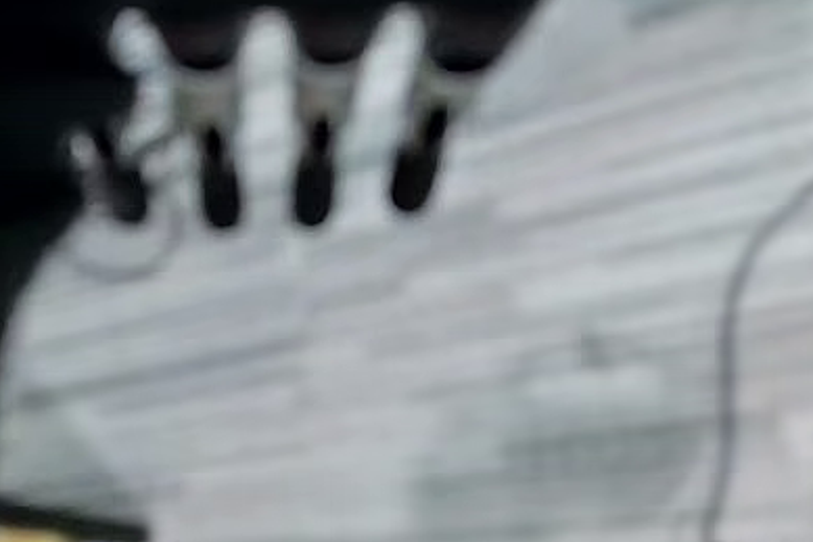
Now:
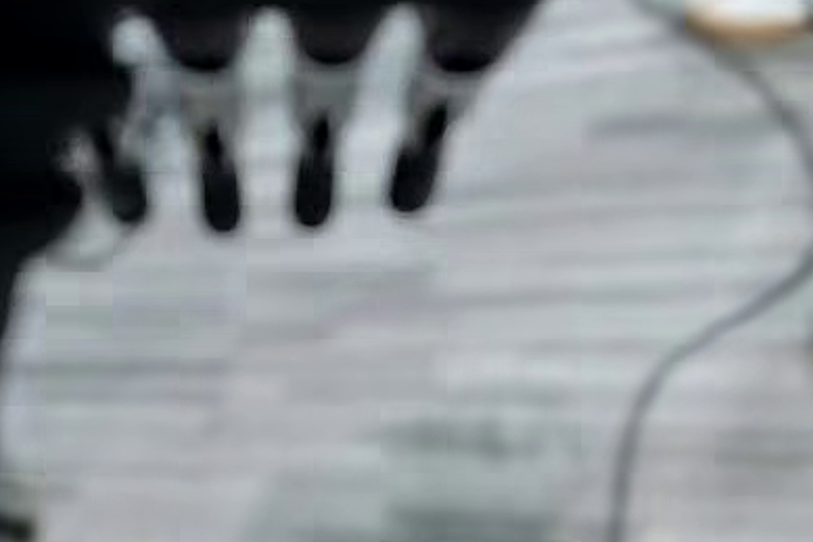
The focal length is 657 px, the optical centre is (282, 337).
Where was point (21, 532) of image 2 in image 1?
[133, 535]
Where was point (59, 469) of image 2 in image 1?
[160, 470]
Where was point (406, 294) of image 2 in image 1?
[469, 230]
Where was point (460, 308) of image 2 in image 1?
[529, 232]
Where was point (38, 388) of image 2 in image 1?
[120, 398]
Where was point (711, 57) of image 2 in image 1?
out of view
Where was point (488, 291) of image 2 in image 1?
[555, 209]
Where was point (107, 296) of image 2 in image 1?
[170, 296]
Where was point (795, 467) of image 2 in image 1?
out of view
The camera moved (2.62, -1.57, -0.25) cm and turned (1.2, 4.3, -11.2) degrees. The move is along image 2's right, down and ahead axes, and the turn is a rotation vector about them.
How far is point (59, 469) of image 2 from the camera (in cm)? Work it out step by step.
Match in image 1: (160, 470)
Lens distortion: small
With the camera's turn undone = (160, 470) rotated by (-1.2, -4.3, 11.2) degrees = (82, 455)
Disparity in x = 82 − 59 = 23 px
Pixels from centre = 82 − 282 = -200 px
Depth = (focal length × move right − pixels from centre × move ahead) / disparity = (657 × 2.62 − (-200) × (-0.25)) / 23 = (1721.34 − 50) / 23 = 1671.34 / 23 = 72.7 cm
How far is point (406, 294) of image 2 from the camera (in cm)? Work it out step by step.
Match in image 1: (469, 230)
Lens distortion: small
With the camera's turn undone = (469, 230) rotated by (-1.2, -4.3, 11.2) degrees = (432, 279)
Disparity in x = 432 − 406 = 26 px
Pixels from centre = 432 − 282 = 150 px
Depth = (focal length × move right − pixels from centre × move ahead) / disparity = (657 × 2.62 − 150 × (-0.25)) / 26 = (1721.34 − (-37.5)) / 26 = 1758.84 / 26 = 67.6 cm
